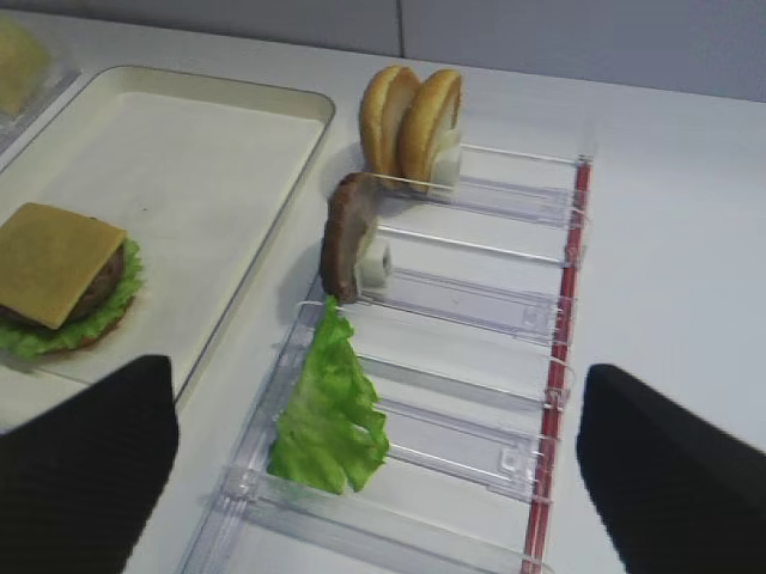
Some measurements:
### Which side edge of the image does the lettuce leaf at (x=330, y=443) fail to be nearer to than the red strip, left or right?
right

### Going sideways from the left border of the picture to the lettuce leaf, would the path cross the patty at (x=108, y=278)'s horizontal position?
yes

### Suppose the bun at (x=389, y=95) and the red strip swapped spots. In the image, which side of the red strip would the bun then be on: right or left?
right

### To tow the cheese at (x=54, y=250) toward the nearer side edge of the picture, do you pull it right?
no

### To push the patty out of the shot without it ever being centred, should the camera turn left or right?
right

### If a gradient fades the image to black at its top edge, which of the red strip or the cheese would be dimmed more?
the cheese

